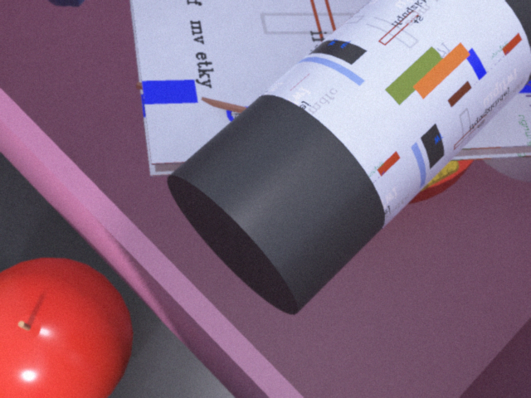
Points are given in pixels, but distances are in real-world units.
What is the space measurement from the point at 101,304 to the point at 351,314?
135 millimetres

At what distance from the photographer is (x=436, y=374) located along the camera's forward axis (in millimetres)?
396

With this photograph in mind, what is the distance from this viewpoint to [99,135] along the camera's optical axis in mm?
436

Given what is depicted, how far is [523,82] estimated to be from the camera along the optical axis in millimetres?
261

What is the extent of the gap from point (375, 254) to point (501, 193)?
81 millimetres

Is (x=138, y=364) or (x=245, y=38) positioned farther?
(x=138, y=364)

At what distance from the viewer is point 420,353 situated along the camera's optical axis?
0.40 m

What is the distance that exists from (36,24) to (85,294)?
196 millimetres

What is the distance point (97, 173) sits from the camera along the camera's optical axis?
42.9cm

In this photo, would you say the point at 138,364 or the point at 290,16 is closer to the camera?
the point at 290,16

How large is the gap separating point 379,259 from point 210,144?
202 millimetres

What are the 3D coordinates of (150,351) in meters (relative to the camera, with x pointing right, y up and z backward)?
(-0.061, -0.080, -0.401)

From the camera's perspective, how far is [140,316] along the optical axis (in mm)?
407

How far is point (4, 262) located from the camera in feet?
1.36

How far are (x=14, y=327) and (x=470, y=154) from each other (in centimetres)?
21.0

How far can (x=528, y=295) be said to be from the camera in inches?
16.13

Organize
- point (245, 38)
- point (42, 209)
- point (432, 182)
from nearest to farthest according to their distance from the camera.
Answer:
point (245, 38) → point (432, 182) → point (42, 209)

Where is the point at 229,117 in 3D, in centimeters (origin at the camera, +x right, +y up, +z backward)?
(-1.4, 3.2, -29.7)

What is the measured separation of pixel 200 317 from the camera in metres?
0.19

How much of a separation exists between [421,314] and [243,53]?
0.18 meters

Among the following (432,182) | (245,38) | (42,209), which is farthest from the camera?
(42,209)

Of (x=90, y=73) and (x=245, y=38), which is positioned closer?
(x=245, y=38)

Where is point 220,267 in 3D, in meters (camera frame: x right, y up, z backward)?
(-0.025, -0.037, -0.413)
